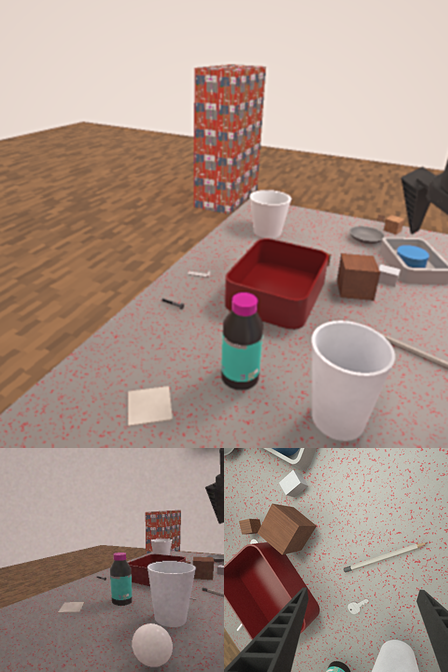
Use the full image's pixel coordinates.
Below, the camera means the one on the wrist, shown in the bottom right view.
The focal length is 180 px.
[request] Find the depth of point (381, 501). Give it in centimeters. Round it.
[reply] 28 centimeters
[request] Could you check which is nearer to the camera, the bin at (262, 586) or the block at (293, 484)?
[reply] The block
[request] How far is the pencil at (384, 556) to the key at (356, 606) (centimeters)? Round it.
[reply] 11 centimeters
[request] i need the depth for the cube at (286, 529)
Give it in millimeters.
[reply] 284 millimeters
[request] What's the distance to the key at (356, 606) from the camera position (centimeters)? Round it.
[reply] 33 centimeters
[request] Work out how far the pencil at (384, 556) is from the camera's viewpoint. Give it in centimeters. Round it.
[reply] 29 centimeters
